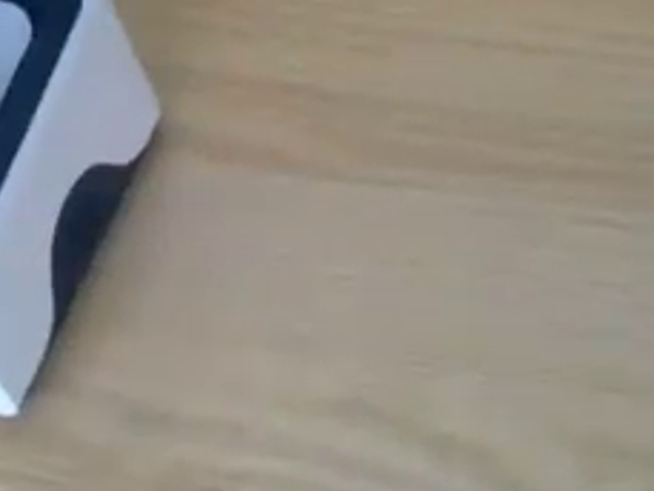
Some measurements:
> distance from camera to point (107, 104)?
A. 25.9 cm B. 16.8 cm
A
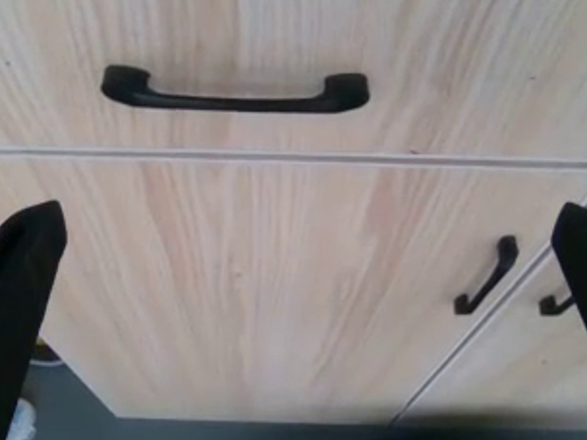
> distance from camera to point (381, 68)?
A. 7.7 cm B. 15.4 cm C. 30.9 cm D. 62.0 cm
C
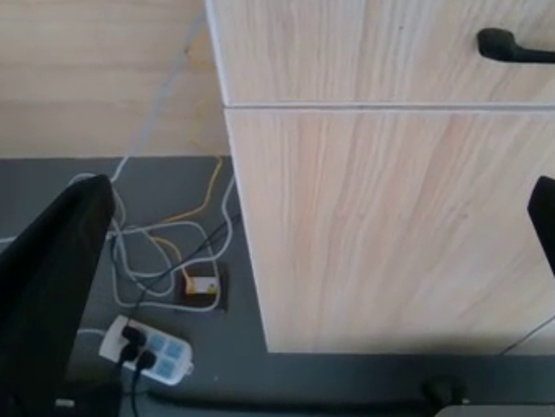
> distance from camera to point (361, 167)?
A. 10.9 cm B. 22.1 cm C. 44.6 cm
C
